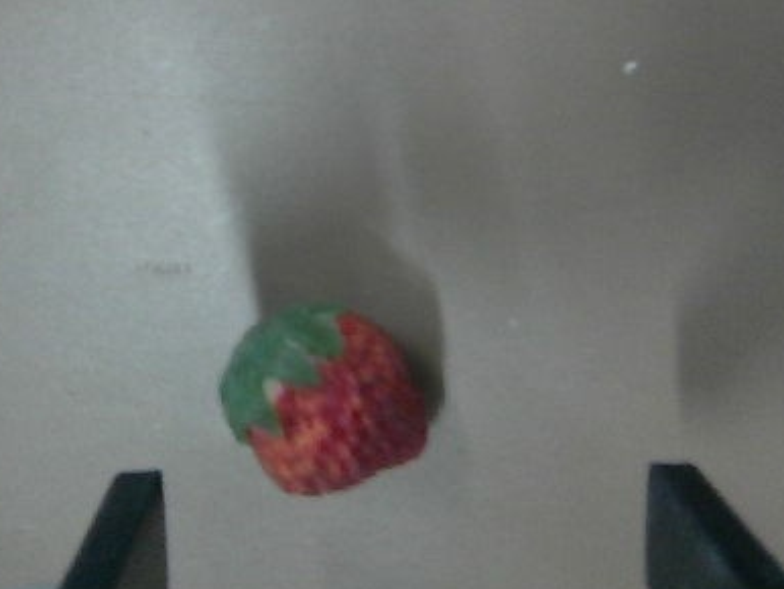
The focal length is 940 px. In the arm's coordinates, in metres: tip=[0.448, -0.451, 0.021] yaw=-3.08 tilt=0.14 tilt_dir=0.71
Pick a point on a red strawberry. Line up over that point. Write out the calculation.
Red strawberry: at (319, 395)
Where the gripper would land: (403, 473)
Offset right in the image: about -0.014 m
Offset up in the image: about 0.017 m
Image right, in the arm's axes = (cos(yaw), sin(yaw)) = (cos(-3.08), sin(-3.08)) = (-0.998, -0.062)
Image up, in the arm's axes = (-sin(yaw), cos(yaw)) = (0.062, -0.998)
Move = offset right * image right + offset up * image up = -0.014 * (-0.998, -0.062) + 0.017 * (0.062, -0.998) = (0.015, -0.016) m
Target = tip + move = (0.448, -0.451) + (0.015, -0.016) = (0.463, -0.467) m
Length of the move = sqrt(0.015^2 + (-0.016)^2) = 0.022 m
Already lined up (within 0.02 m)? 0.022 >= 0.02, so no
